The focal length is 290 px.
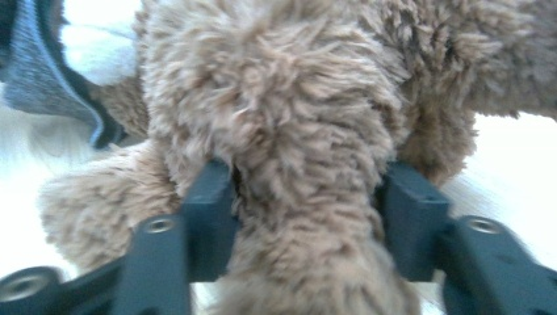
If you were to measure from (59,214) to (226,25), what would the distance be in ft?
0.276

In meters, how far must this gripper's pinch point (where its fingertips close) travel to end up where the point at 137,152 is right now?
0.066

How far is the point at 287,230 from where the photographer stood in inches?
3.28

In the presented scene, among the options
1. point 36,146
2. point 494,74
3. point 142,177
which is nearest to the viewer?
point 494,74

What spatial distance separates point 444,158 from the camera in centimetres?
9.8

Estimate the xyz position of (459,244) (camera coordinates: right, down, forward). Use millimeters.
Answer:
(41, 20, 64)

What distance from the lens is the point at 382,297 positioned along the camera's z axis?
75 mm

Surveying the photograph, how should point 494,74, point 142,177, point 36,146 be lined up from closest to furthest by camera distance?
point 494,74, point 142,177, point 36,146

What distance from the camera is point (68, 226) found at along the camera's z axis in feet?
0.315

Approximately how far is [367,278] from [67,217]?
0.323 ft

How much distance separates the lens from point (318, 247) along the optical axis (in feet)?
0.262

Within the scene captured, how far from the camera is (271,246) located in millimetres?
83

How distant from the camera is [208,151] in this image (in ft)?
0.288

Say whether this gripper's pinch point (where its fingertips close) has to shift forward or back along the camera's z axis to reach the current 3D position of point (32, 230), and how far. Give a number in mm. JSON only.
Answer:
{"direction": "forward", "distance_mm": 51}

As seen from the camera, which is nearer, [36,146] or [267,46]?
[267,46]

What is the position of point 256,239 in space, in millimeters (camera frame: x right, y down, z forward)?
(-6, 24, 85)

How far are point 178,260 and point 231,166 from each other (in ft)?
0.112

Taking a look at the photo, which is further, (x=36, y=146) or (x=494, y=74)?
(x=36, y=146)

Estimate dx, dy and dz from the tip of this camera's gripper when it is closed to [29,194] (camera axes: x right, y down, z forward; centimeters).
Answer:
(-17.0, 1.8, 7.2)

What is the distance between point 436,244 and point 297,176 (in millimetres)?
40

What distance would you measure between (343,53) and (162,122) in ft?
0.199

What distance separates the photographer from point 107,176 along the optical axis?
0.106 meters

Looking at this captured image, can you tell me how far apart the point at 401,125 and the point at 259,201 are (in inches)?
1.92

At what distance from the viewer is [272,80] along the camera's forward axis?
0.080 meters

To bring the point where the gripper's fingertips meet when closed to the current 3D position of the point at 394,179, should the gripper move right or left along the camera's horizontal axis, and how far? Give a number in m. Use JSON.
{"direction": "right", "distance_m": 0.025}

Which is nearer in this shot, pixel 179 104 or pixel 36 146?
pixel 179 104

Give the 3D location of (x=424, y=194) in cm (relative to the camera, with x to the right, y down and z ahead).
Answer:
(3.8, 1.0, 7.3)
